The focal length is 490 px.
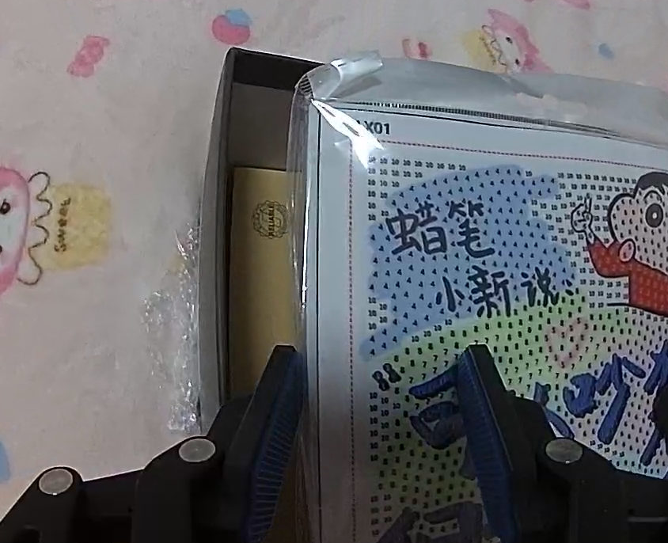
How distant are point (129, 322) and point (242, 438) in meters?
0.139

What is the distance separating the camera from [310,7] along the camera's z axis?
1.000 ft

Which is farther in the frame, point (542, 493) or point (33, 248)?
point (33, 248)

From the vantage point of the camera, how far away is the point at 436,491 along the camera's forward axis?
0.115 metres

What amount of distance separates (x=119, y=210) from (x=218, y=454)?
16.9cm

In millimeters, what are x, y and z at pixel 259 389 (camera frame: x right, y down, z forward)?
(-16, 25, 99)

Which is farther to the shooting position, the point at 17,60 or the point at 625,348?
the point at 17,60

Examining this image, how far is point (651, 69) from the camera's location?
0.379 metres

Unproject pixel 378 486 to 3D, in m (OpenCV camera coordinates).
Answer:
(0.010, 0.054, 0.114)

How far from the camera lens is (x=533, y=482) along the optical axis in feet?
0.234

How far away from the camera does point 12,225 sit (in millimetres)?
194

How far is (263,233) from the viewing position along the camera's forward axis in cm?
21.1

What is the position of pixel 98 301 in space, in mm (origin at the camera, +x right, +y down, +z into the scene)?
(-105, 15, 199)

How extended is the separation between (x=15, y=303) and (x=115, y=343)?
52mm

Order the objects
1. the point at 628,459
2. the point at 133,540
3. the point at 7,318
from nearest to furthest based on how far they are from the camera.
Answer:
the point at 133,540 < the point at 628,459 < the point at 7,318

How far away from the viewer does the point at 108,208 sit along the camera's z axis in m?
0.213

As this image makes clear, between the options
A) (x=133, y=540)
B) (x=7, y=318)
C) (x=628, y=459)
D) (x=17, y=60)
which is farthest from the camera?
(x=17, y=60)

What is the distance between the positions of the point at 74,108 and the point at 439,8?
0.286 metres

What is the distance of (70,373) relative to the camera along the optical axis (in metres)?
0.186

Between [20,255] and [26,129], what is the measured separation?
69 mm

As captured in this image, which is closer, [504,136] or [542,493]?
[542,493]

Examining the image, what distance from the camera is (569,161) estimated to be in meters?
0.131

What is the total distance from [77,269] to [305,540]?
0.157 meters
